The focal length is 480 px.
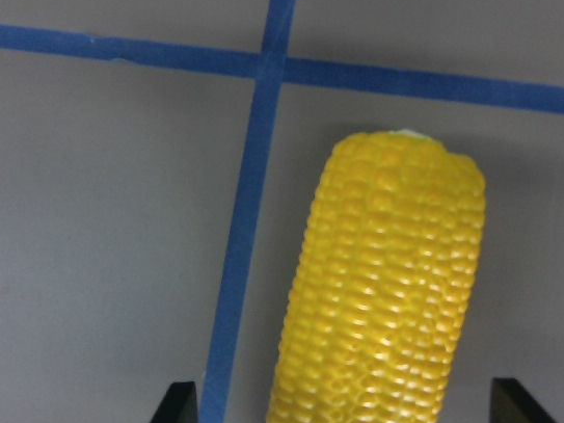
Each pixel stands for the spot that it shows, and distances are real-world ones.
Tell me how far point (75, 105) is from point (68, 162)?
2.3 centimetres

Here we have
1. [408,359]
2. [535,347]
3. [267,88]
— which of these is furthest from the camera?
[267,88]

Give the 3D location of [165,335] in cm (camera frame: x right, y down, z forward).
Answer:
(-4.4, 4.6, 18.2)

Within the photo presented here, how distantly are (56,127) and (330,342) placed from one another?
0.140 m

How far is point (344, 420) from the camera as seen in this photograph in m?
0.125

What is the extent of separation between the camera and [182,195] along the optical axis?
18.4cm

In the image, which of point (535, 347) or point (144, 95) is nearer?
point (535, 347)

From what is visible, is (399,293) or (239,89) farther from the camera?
(239,89)

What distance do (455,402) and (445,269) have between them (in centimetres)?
6.4

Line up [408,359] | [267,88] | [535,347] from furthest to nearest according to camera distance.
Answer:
[267,88]
[535,347]
[408,359]

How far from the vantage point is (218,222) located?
18.1 cm

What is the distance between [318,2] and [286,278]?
0.103 m

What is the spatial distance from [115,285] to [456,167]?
131 mm

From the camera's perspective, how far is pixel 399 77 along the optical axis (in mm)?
172

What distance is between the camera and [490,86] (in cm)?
16.6

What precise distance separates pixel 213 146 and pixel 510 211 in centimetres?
11.0

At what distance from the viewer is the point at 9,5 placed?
20.1 centimetres

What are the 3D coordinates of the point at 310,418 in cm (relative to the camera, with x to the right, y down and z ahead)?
(0.8, 5.6, 12.9)

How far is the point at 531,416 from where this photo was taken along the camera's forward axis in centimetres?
11.7

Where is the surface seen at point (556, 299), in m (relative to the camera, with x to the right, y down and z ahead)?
(0.093, 0.030, 0.158)

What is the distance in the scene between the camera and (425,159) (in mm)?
129

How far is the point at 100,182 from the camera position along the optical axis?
0.624 ft

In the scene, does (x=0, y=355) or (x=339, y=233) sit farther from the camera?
(x=0, y=355)
